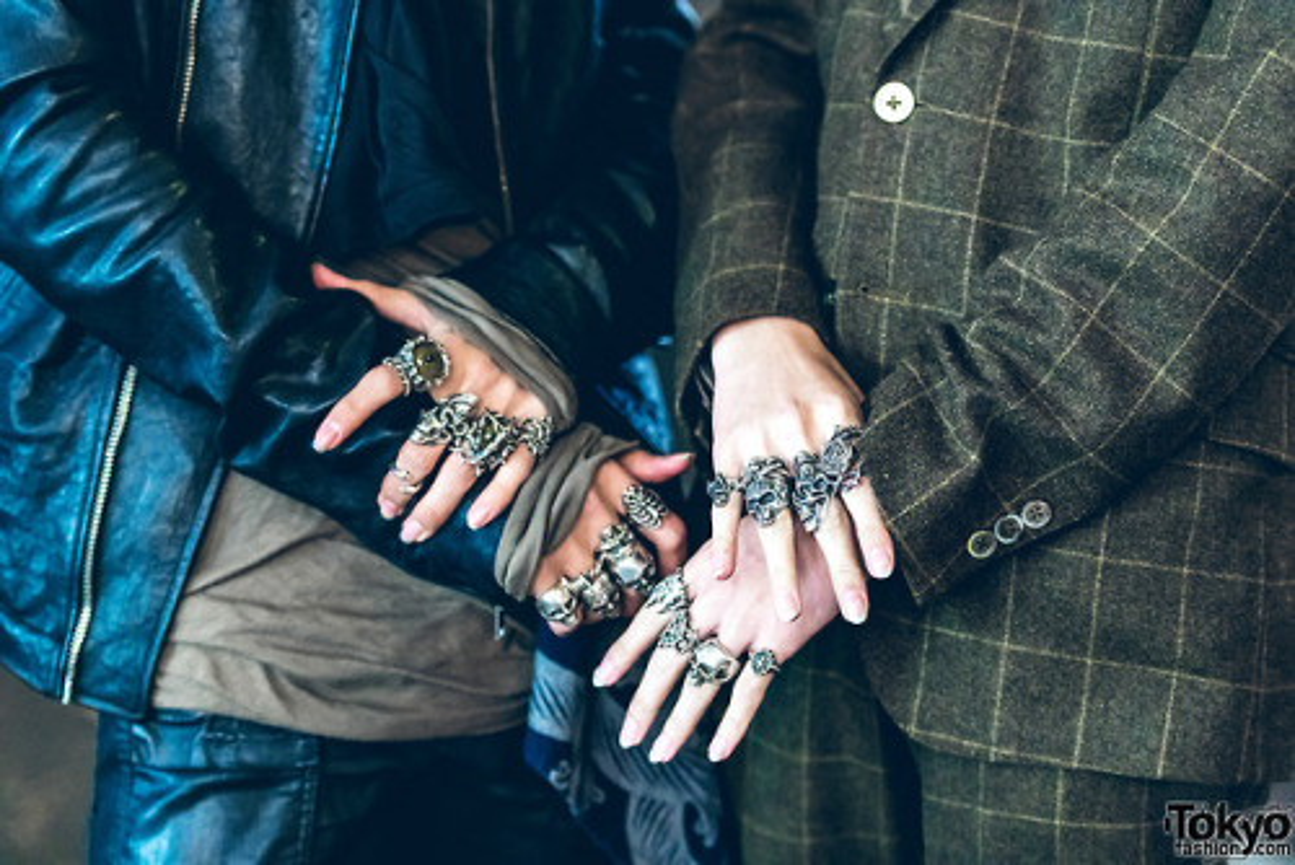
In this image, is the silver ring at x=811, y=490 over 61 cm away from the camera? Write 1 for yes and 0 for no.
1
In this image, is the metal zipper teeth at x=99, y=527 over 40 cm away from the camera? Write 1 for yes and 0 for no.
1
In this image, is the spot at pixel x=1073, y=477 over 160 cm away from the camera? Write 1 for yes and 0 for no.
0
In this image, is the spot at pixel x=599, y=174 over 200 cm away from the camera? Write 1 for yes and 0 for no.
0
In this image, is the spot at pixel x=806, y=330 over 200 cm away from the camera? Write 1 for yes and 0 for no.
0
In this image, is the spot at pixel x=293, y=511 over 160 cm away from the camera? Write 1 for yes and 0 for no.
0
